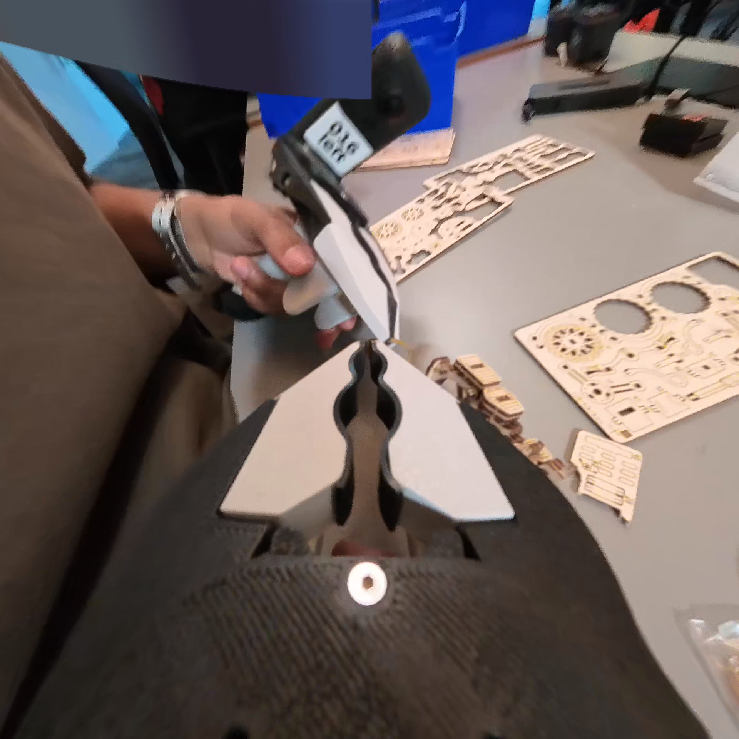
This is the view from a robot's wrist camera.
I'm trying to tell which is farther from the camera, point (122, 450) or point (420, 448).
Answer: Point (122, 450).
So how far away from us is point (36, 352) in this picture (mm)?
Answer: 123 mm.
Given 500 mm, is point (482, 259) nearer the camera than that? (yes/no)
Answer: Yes.
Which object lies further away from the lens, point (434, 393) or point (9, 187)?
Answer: Point (9, 187).
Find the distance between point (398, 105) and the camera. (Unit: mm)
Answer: 196 mm.
